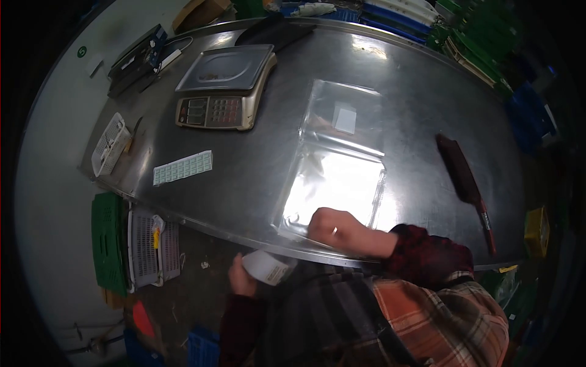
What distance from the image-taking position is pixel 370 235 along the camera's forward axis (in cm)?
29.8

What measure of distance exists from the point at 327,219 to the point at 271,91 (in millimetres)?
530

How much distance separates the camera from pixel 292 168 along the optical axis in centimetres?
53.5

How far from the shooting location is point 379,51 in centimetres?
65.6

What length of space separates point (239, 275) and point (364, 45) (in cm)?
102.4

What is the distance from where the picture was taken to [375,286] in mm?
229

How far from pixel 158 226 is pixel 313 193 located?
1.098 metres

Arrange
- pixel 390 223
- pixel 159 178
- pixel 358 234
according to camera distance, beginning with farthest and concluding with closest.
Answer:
1. pixel 159 178
2. pixel 390 223
3. pixel 358 234

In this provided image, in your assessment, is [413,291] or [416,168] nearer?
[413,291]

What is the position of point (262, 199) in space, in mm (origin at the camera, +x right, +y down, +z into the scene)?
(-97, 37, 519)

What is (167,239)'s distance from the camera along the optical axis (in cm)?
108.0

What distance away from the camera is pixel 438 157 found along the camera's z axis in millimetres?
520

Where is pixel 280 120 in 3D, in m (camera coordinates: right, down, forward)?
(-0.054, -0.215, 0.580)

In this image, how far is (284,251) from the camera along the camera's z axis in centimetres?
44.9

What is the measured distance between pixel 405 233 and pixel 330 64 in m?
0.682

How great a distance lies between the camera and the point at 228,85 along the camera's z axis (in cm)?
50.5

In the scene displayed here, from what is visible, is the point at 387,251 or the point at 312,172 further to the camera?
the point at 312,172

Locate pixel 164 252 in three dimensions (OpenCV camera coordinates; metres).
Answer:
(-0.927, 0.461, 1.006)

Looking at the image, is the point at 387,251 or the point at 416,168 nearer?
the point at 387,251

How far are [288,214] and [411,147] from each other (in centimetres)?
45.1

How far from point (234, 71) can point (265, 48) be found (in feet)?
0.499

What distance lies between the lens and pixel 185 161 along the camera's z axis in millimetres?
562

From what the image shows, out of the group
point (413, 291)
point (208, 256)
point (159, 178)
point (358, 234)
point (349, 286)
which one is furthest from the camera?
point (208, 256)
